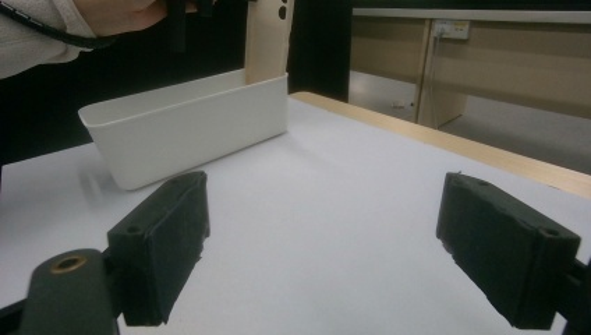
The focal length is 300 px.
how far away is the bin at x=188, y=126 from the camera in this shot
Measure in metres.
0.385 metres
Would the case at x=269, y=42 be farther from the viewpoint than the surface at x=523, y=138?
no
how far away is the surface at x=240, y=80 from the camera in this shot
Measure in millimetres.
507 millimetres
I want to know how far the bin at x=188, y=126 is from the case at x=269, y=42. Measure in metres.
0.177 metres
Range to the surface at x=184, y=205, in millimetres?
81 millimetres
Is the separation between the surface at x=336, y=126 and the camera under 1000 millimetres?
yes
